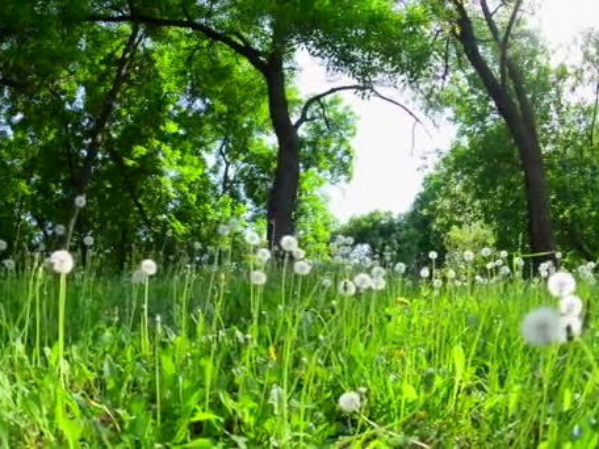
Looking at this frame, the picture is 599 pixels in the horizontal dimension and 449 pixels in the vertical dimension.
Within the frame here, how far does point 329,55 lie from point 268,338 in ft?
27.2

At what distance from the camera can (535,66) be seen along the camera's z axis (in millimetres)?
24308

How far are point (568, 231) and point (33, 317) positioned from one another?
2382 centimetres

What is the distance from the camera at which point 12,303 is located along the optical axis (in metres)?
4.47

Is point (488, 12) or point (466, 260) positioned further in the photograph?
point (488, 12)

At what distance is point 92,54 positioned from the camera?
1524cm

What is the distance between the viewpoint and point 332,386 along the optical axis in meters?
2.78

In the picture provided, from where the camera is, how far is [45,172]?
18.8m

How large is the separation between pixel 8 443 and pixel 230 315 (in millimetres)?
2559

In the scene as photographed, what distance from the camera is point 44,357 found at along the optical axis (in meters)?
3.09

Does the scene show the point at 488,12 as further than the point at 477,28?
No

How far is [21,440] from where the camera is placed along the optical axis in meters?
2.20

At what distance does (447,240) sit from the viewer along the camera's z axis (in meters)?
35.4

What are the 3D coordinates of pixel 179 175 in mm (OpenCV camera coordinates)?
(-3209, -1315, 21995)

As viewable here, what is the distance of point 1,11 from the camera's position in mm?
9276

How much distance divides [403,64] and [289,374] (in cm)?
947

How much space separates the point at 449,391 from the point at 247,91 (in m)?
14.8

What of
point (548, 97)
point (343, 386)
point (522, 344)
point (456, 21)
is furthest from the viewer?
point (548, 97)

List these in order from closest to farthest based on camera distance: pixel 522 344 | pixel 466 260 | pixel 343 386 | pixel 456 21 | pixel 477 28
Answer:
pixel 343 386
pixel 522 344
pixel 466 260
pixel 456 21
pixel 477 28

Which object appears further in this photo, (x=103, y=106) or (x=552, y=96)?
(x=552, y=96)

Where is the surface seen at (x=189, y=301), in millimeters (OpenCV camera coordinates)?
(-621, 435, 4667)

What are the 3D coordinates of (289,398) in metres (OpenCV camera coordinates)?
(-0.03, 0.54, 2.57)

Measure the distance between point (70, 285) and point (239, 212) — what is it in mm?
20796
